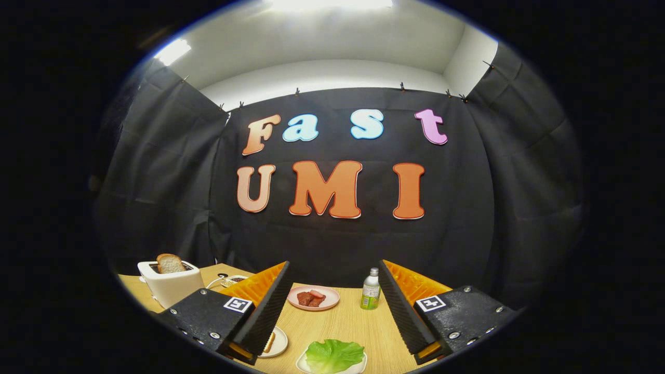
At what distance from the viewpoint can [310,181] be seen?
86.0 cm

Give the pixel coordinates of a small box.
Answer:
(233,280)

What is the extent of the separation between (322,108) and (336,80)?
21.72 inches

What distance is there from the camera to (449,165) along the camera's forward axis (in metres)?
0.729

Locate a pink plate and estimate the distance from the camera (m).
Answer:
[314,298], 0.493 m

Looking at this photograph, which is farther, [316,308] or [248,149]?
[248,149]

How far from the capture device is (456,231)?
2.192ft

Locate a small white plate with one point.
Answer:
(281, 343)

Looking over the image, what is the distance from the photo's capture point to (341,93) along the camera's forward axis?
0.956 m

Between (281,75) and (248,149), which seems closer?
(248,149)

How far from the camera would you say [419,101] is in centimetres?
83.1

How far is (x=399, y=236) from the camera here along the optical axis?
72.7 cm

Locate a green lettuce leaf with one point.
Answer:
(333, 355)

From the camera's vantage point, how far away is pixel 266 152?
3.225ft

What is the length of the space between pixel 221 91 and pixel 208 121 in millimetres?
1101

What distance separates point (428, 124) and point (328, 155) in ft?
2.013

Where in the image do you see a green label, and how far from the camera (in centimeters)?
(370, 290), 42.5 centimeters

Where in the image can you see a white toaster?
[171, 283]

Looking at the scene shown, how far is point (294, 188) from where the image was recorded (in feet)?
2.900

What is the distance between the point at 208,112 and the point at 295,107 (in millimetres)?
876

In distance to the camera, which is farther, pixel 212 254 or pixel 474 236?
pixel 212 254

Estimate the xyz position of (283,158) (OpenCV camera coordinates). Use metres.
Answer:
(-0.312, -0.235, 0.937)

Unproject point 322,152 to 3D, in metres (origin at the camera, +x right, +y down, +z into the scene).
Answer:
(-0.076, -0.254, 0.883)
